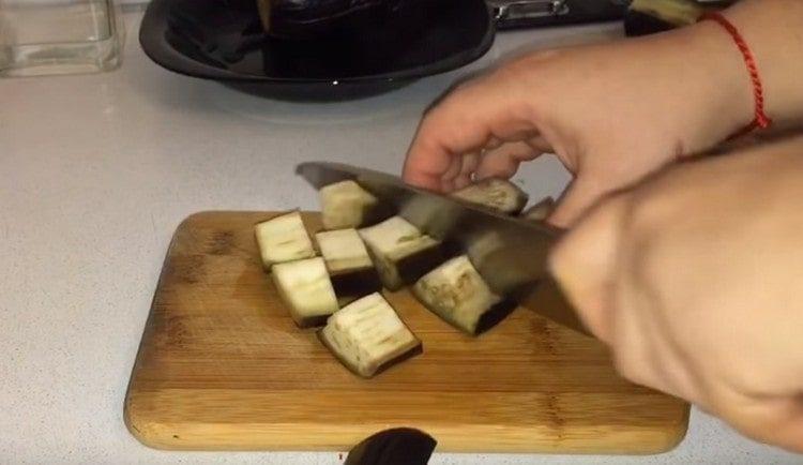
the wooden cutting board longest dimension (inches) ... 10
the knife at (473, 235) / the cubed eggplant piece at (368, 336) distance (inches) ... 3
length estimate for the red string bracelet (inches) ... 2
straight-line distance the red string bracelet at (751, 70) to the wooden cutting board at (322, 405) (inches) ... 10
the wooden cutting board camera distance (inches) ... 31
